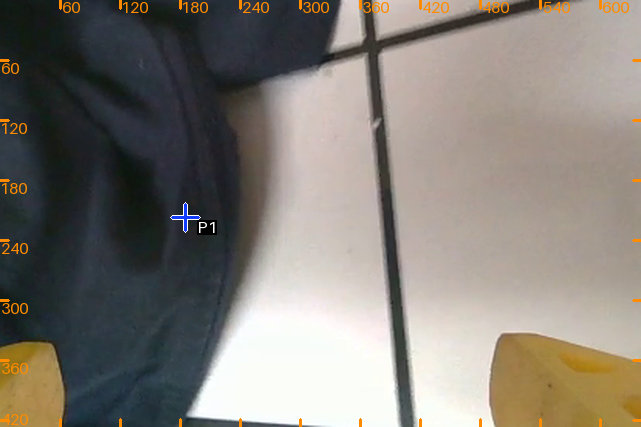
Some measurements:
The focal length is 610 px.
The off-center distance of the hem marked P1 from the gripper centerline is 2.4 cm to the left.
